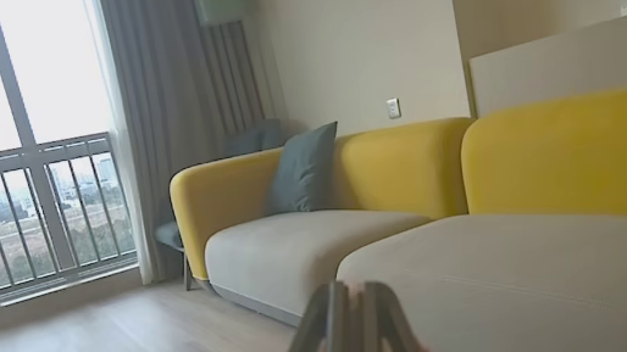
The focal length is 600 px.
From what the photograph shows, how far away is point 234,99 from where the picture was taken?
4.004m

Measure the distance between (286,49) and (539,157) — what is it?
2230mm

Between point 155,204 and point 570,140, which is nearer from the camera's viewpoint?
point 570,140

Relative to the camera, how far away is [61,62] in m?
3.858

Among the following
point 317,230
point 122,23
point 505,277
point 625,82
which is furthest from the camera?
point 122,23

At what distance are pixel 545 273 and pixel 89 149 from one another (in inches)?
130.80

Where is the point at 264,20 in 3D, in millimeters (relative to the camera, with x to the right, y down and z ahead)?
(-304, -965, 3848)

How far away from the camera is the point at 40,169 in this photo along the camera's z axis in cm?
376.1

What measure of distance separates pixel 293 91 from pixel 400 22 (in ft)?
3.723

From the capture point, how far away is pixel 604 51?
1.870 metres

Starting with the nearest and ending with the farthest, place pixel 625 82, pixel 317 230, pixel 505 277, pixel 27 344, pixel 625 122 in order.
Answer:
pixel 505 277 < pixel 625 122 < pixel 625 82 < pixel 317 230 < pixel 27 344

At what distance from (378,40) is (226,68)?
1371 millimetres

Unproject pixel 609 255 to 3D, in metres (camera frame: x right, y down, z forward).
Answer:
(0.624, 0.167, 1.201)

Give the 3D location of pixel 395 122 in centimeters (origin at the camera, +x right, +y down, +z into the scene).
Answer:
(39.8, -25.9, 291.0)

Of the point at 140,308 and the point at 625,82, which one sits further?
the point at 140,308

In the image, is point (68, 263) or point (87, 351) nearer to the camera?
point (87, 351)

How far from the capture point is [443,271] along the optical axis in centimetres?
141.0

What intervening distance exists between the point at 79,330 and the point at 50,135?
1357 mm

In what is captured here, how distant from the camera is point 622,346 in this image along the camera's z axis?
966mm

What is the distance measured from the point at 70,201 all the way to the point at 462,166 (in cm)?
268.5

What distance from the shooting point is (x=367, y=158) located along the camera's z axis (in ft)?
8.333

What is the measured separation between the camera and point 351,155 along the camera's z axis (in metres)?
2.662

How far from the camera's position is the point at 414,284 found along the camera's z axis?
147.6cm
